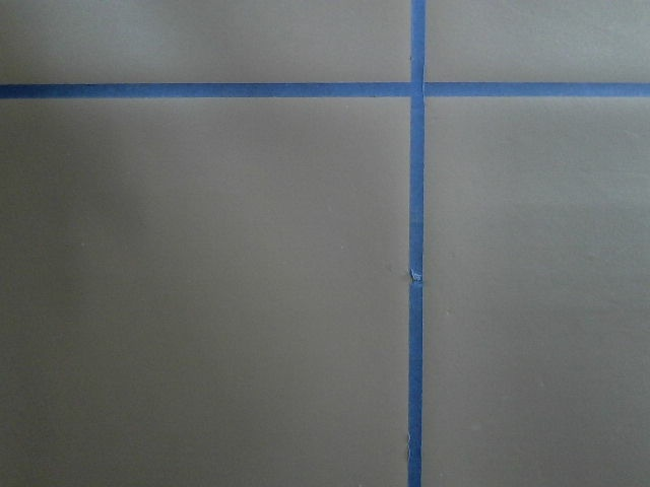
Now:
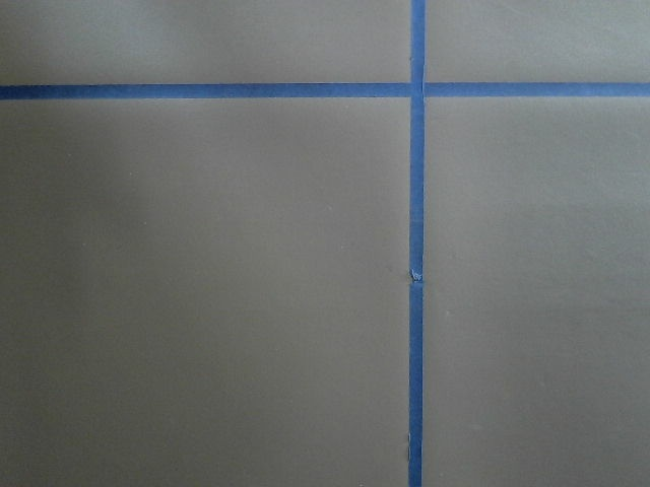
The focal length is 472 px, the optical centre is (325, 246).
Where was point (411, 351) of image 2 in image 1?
[411, 351]
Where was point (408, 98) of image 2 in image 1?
[408, 98]
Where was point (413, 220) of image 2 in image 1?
[413, 220]
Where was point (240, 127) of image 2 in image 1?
[239, 126]
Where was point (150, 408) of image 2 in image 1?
[149, 408]
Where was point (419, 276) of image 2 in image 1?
[419, 276]
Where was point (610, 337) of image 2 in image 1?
[610, 337]
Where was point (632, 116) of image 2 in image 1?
[632, 116]
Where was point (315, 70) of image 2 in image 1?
[315, 69]
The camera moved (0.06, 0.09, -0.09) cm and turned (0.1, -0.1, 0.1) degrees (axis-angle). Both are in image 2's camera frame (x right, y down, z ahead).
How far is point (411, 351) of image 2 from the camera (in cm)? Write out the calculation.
Match in image 1: (411, 351)
Lens distortion: small
Corrected for the turn = (411, 351) rotated by (-0.1, 0.1, -0.1) degrees = (412, 352)
Shift in x = 412 − 411 = 1 px, too small to triangulate
Depth ≈ 34.5 cm
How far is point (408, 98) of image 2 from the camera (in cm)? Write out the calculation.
Match in image 1: (408, 98)
Lens distortion: small
Corrected for the turn = (408, 98) rotated by (-0.1, 0.1, -0.1) degrees = (409, 99)
Shift in x = 409 − 408 = 1 px, too small to triangulate
Depth ≈ 33.5 cm
